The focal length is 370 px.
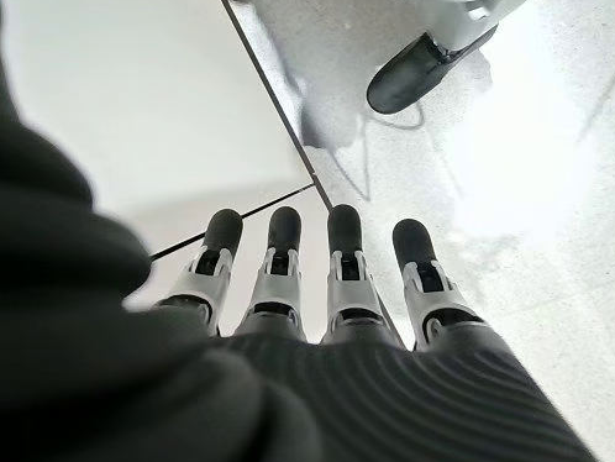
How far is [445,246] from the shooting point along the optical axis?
57.7 centimetres

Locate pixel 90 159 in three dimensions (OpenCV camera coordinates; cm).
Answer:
(-12.7, -4.2, 20.6)

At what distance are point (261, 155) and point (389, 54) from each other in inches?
10.78

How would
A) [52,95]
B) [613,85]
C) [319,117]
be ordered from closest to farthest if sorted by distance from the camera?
[52,95] < [613,85] < [319,117]

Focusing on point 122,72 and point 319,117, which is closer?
point 122,72

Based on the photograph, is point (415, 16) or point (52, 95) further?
point (415, 16)

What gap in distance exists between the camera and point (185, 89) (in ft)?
1.08

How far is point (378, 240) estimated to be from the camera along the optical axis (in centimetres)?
60.7

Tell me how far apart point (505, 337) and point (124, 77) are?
23.55 inches

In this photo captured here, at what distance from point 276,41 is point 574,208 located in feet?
1.61

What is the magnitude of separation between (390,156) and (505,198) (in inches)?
6.65

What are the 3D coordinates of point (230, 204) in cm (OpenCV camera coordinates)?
(-6.8, -2.3, 31.5)

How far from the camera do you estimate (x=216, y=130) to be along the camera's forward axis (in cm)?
34.8

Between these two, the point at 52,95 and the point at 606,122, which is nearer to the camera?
the point at 52,95

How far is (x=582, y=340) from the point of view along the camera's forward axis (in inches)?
21.22

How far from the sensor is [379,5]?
1.726ft

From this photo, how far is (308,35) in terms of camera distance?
1.858 feet

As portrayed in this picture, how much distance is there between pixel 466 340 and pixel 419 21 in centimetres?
55.1

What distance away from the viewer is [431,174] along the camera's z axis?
561 millimetres

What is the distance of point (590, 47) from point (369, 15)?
0.915ft

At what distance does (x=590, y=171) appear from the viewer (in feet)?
1.61

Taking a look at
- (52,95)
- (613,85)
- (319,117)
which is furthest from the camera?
(319,117)

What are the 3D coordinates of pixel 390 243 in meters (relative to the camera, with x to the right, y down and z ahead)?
(0.133, 0.020, 0.602)
